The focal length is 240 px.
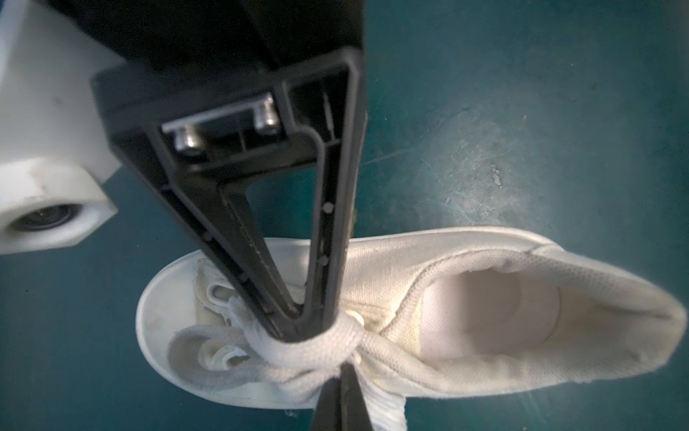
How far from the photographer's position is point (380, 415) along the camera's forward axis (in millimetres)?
95

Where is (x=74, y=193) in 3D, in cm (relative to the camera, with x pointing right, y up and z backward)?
(-8.4, 1.1, -7.6)

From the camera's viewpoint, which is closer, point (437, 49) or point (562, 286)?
point (562, 286)

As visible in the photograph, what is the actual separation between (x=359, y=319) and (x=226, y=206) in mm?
64

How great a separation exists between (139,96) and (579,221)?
0.226 metres

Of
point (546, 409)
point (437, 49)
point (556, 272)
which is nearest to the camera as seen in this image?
point (556, 272)

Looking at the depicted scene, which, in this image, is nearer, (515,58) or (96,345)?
(515,58)

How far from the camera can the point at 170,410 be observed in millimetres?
182

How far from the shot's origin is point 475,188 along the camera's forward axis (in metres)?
0.166

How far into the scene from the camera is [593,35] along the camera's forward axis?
164 mm

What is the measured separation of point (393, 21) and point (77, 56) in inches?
7.58

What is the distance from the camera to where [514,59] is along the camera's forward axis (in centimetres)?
16.9

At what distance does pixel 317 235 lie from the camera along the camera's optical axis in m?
0.067

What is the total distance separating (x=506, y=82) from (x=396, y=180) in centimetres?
9.9

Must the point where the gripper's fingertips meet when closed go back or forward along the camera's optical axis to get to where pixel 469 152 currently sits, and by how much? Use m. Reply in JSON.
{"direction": "forward", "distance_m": 0.074}

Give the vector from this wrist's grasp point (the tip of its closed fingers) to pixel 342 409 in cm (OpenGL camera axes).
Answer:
(0.1, 0.2, 2.3)

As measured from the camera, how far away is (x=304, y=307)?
78 mm

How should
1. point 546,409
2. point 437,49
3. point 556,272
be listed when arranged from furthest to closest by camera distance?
point 437,49 → point 546,409 → point 556,272

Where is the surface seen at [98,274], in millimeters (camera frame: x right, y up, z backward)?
(-199, -33, -198)

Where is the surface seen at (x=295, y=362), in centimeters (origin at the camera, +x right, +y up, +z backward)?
(-1.6, -4.4, -8.6)

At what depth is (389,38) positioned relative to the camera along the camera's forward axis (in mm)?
182

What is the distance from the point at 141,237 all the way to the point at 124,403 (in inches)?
4.76

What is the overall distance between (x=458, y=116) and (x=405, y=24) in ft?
0.257

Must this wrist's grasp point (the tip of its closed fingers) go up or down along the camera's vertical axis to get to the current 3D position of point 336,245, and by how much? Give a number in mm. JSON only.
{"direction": "up", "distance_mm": 47}

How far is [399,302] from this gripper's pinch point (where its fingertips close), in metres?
0.035

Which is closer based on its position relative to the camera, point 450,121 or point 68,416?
point 450,121

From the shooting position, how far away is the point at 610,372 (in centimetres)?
8.1
